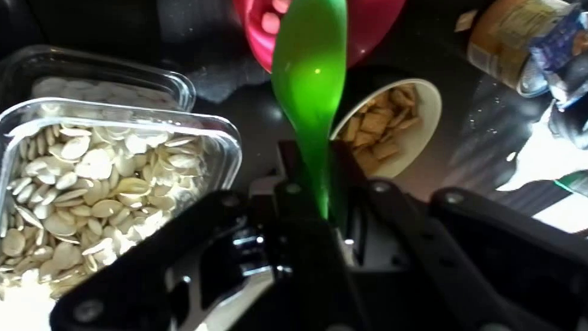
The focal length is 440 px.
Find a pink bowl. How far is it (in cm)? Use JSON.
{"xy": [385, 0], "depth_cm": 30.2}
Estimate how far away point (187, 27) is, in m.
0.29
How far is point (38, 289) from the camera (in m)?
0.29
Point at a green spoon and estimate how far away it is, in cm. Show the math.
Pixel: (313, 60)
Edges: (276, 99), (340, 100)
Span in the image = √((340 - 276)² + (100 - 99)²) = 64 px
True span ≈ 2.3 cm
Depth = focal length × true span / span in the image = 440 × 2.3 / 64 = 15.8 cm
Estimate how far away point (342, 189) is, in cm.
14.2
